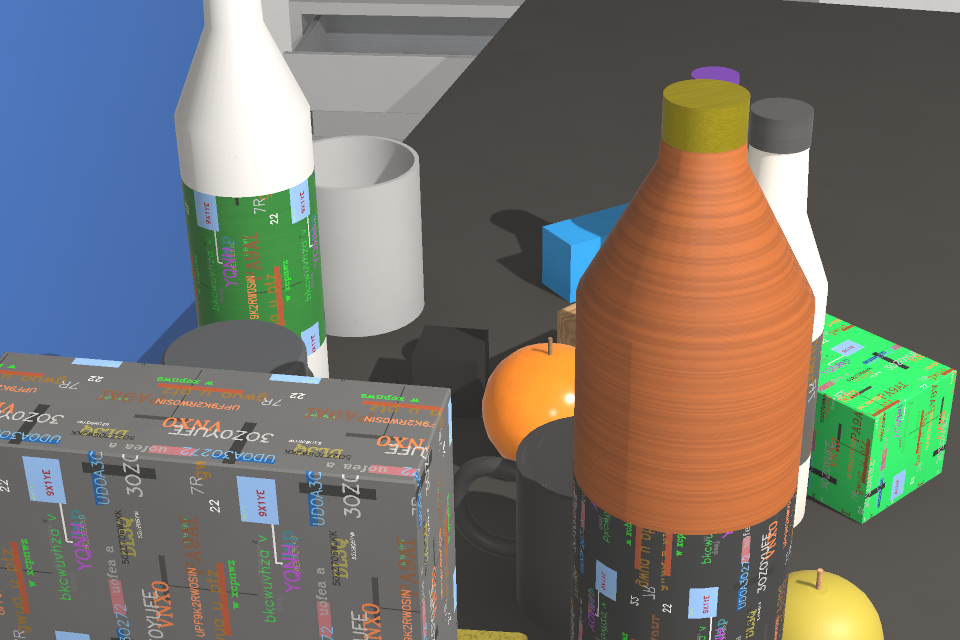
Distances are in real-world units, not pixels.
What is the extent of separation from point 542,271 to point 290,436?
0.570 m

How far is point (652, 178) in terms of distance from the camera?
0.552 metres

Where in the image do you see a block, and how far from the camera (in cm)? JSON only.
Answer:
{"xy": [454, 365], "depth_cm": 92.2}

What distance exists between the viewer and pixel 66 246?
149.2 centimetres

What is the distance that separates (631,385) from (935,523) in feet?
1.158

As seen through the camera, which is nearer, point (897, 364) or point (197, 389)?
point (197, 389)

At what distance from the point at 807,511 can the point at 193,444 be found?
428 millimetres

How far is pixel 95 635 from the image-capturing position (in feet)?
1.856

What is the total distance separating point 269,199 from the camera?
0.866 metres

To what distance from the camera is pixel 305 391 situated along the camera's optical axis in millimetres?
558

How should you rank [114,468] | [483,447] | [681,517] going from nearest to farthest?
[114,468] < [681,517] < [483,447]

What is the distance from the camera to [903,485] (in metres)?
0.855

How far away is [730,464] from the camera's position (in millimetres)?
563

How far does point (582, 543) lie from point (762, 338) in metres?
0.122

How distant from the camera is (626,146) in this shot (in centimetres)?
130.7

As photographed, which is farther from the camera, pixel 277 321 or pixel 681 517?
pixel 277 321

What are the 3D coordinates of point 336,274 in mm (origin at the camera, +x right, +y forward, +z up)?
(-93, 1007, 29)

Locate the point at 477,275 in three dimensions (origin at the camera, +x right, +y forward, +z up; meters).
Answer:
(-0.002, 1.104, 0.032)
